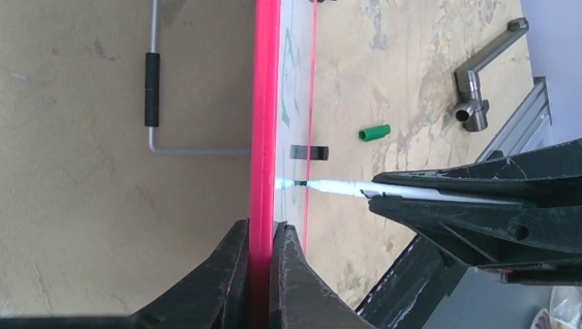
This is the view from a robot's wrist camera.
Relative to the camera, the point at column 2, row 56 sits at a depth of 0.26 m.
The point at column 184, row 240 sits 0.36 m from the camera.
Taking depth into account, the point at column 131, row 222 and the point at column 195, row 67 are 0.13 m apart.
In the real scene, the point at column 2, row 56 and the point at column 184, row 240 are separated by 0.18 m, point to point.
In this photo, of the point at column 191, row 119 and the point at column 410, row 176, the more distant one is the point at column 191, row 119.
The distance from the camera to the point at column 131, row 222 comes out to 0.33 m.
